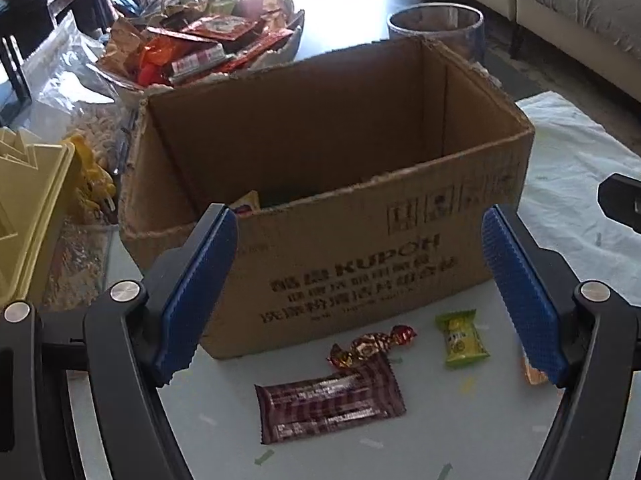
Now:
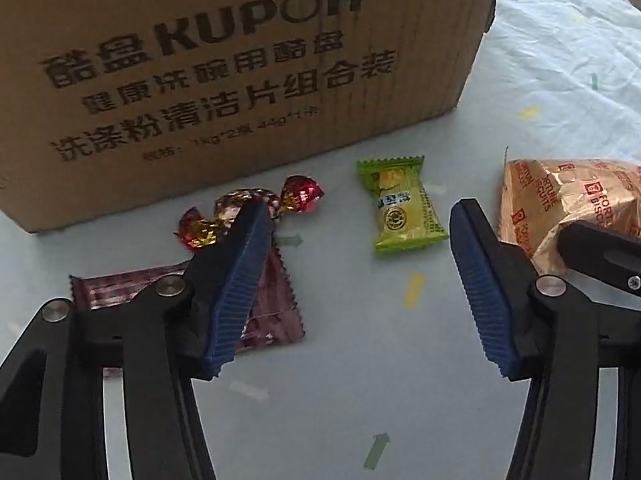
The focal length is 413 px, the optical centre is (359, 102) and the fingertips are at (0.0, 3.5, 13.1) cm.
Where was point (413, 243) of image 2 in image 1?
[469, 359]
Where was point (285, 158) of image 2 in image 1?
[390, 314]
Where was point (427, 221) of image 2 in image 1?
[477, 347]
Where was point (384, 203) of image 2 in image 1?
[451, 338]
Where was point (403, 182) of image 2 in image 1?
[462, 325]
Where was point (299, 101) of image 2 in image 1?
[404, 286]
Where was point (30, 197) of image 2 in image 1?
[227, 341]
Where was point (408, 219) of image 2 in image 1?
[465, 346]
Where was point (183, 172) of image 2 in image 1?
[330, 325]
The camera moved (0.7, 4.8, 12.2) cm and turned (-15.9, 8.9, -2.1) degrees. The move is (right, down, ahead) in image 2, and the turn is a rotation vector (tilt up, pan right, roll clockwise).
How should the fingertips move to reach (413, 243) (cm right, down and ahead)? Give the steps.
In image 1: (469, 359)
Lens distortion: too large to triangulate
Depth ≈ 15.3 cm
Right of the camera ≈ 2.1 cm
Down from the camera ≈ 5.5 cm
From the fingertips = (right, down, depth) − fingertips = (2.1, 5.5, 15.3) − (0.0, 3.5, 13.1) = (2.1, 2.0, 2.2) cm
If I closed now, would that point be between the fingertips? no
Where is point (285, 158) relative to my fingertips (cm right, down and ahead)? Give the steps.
In image 1: (390, 314)
Lens distortion: too large to triangulate
Depth ≈ 17.7 cm
Right of the camera = (x − centre x) × depth / focal length = (285 − 359) × 17.7 / 413 = -3.2 cm
Down from the camera = (y − centre y) × depth / focal length = (158 − 102) × 17.7 / 413 = 2.4 cm
From the fingertips = (right, down, depth) − fingertips = (-3.2, 2.4, 17.7) − (0.0, 3.5, 13.1) = (-3.2, -1.1, 4.6) cm
If I closed now, would that point be between the fingertips? no
